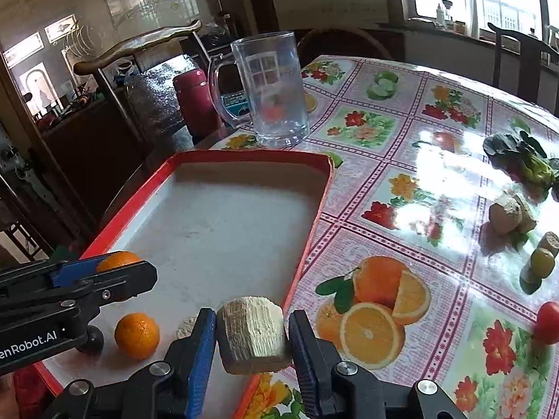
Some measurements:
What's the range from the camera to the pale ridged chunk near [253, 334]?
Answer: 10.5 cm
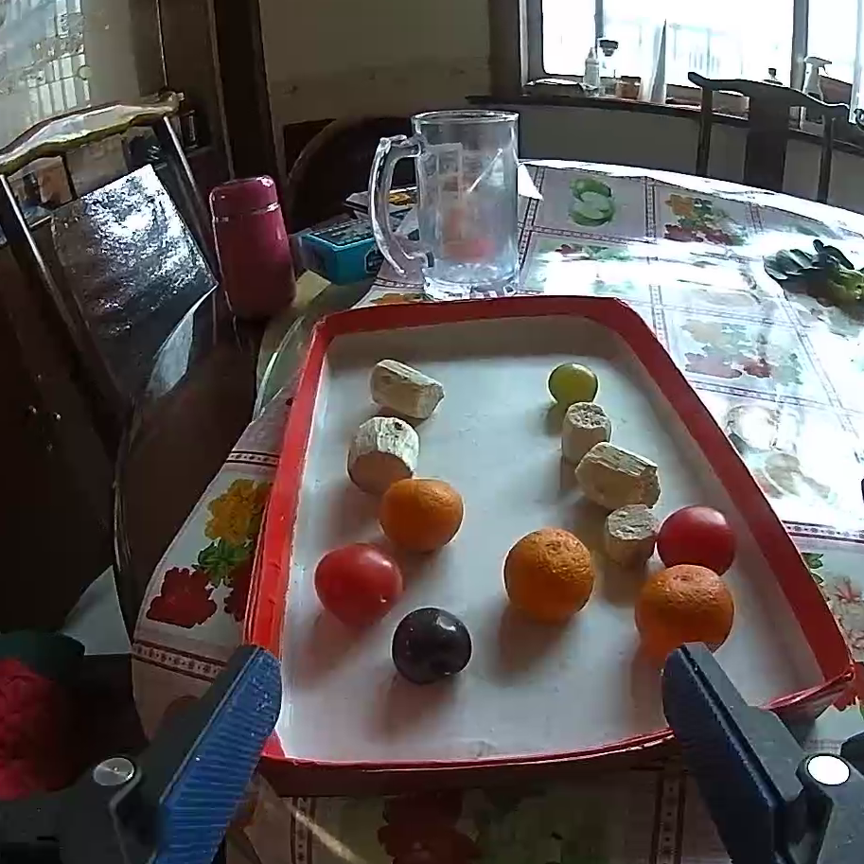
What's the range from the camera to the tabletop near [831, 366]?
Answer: 37.2 cm
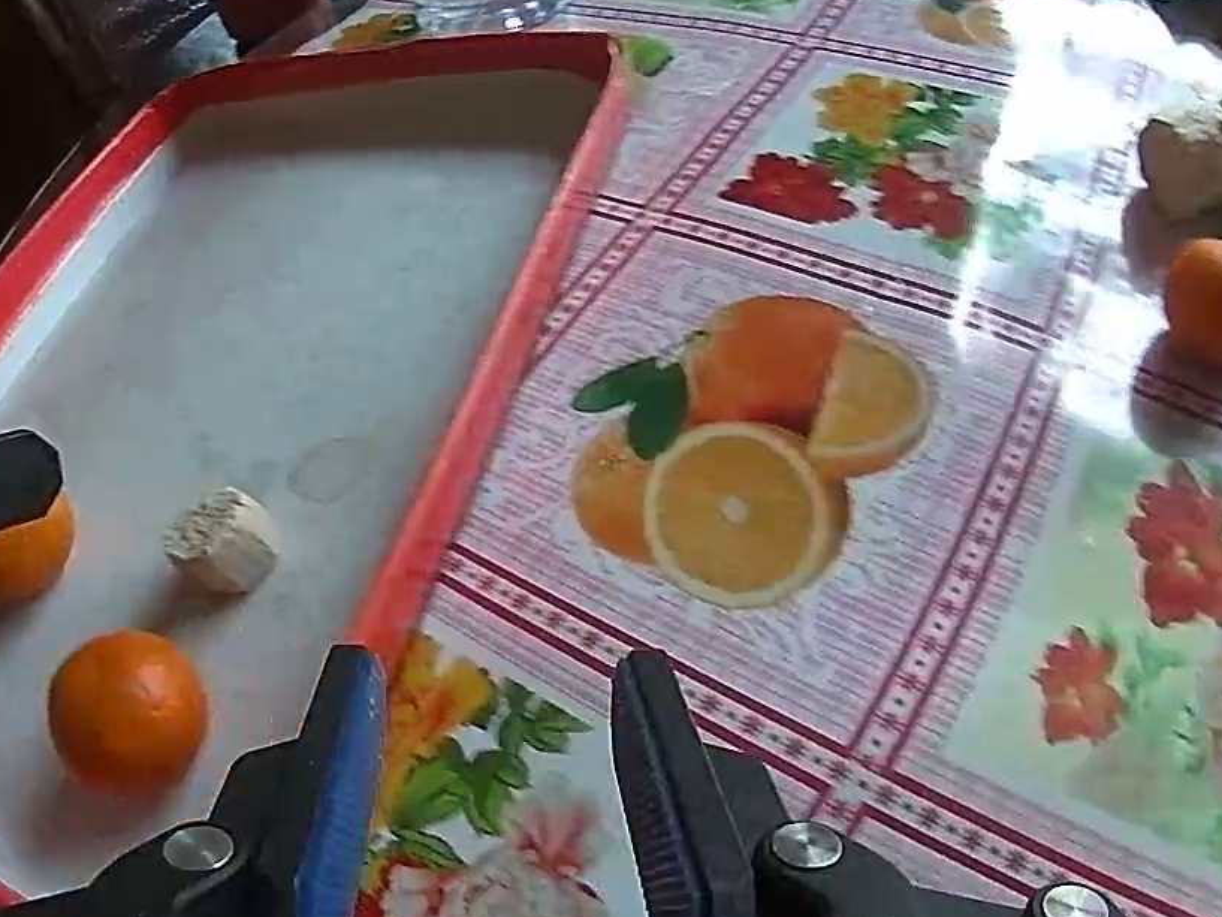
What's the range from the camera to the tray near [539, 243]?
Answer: 22.5 cm
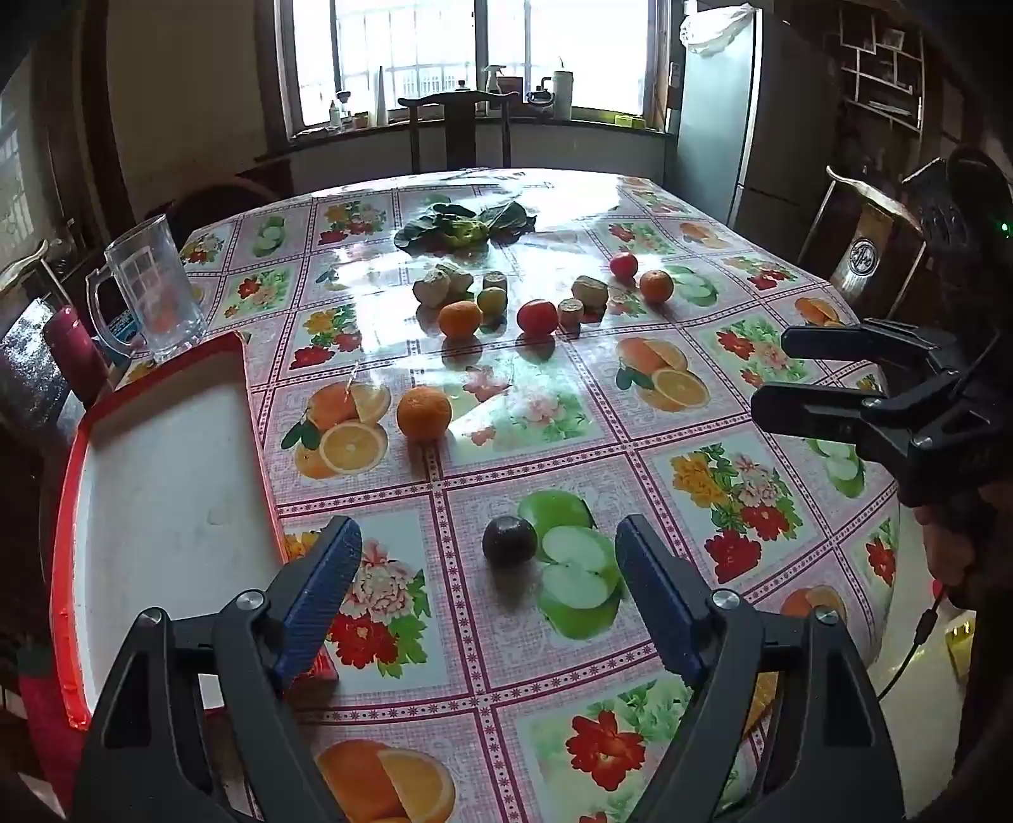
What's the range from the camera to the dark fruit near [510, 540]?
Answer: 18.5 cm
